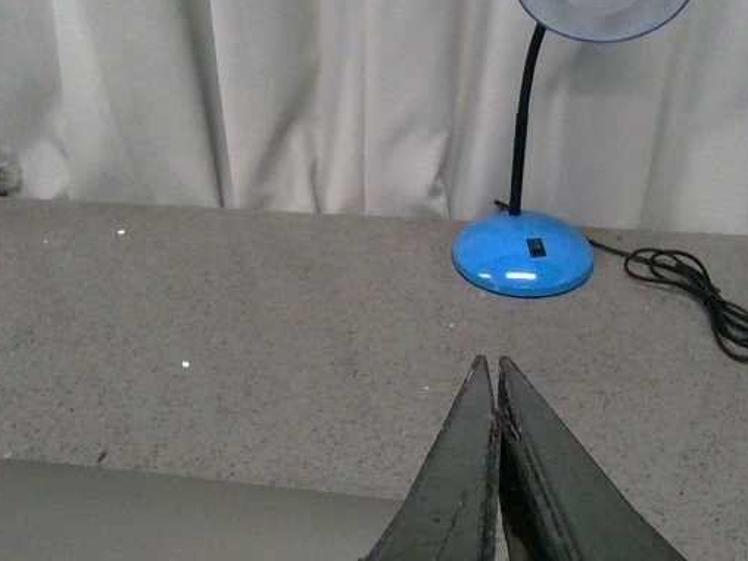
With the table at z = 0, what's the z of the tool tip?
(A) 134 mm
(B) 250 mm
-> (B) 250 mm
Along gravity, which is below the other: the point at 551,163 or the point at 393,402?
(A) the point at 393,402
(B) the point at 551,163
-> (A) the point at 393,402
